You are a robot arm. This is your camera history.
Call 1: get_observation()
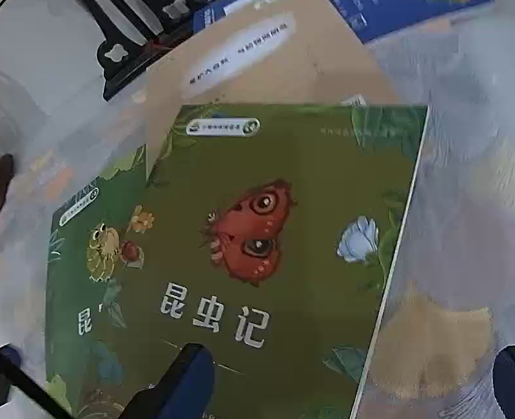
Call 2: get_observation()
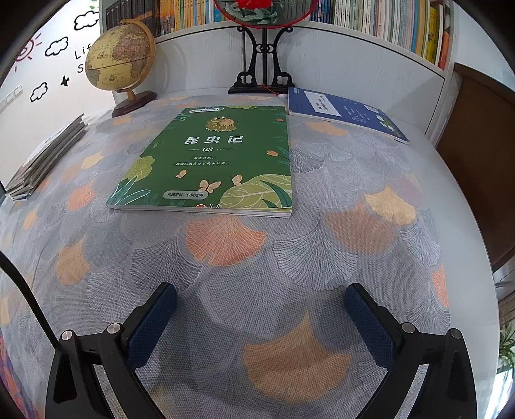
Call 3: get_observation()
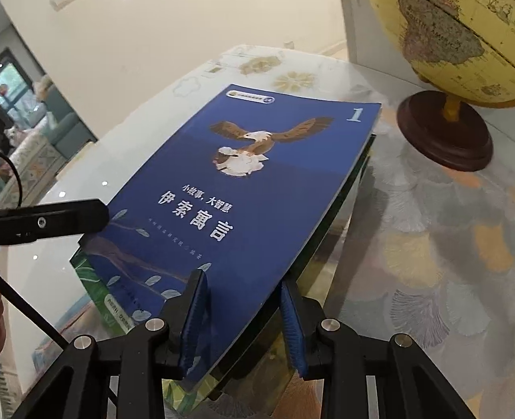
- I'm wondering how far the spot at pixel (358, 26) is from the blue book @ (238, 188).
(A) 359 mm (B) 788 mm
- (A)
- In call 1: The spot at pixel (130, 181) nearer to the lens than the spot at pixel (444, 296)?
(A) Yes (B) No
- (B)
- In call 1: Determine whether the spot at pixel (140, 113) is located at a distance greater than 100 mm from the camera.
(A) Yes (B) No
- (A)
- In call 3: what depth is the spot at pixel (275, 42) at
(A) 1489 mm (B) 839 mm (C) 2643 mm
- (A)
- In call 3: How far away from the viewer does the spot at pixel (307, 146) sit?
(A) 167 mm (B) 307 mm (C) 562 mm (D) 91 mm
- (A)
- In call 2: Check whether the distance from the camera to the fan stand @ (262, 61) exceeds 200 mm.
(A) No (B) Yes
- (B)
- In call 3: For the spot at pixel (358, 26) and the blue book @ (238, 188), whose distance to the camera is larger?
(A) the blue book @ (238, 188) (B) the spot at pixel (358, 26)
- (B)
